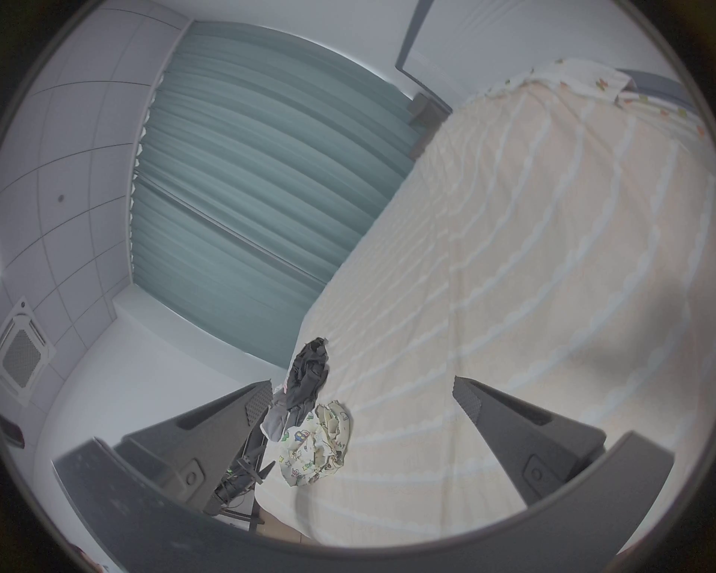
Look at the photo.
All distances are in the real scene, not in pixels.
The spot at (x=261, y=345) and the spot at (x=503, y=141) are 2803mm apart.
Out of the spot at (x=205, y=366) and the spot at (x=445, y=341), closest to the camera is the spot at (x=445, y=341).
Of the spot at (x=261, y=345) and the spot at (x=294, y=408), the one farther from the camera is the spot at (x=261, y=345).
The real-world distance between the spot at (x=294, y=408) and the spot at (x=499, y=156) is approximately 921mm.
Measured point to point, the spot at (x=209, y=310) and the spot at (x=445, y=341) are 2639mm apart.
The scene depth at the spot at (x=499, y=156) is 273mm.
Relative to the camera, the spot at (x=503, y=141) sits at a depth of 257mm.
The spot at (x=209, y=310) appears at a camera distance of 2031mm.
